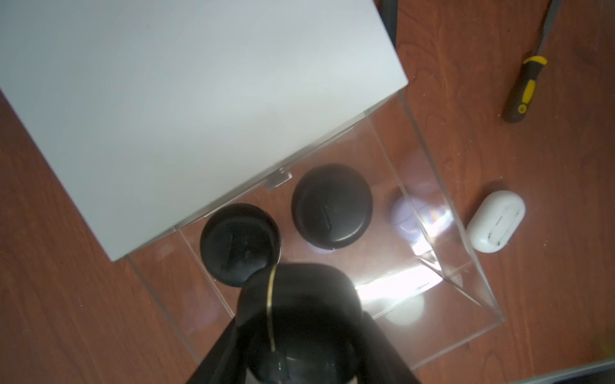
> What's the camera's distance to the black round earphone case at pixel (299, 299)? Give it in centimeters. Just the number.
6.9
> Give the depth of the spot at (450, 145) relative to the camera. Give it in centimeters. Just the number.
24.0
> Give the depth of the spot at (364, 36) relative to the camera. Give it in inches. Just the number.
3.7
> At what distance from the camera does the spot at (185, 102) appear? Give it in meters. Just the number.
0.095
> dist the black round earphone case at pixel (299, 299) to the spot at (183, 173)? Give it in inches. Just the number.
2.9
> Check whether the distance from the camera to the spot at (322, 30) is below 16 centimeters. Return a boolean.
True
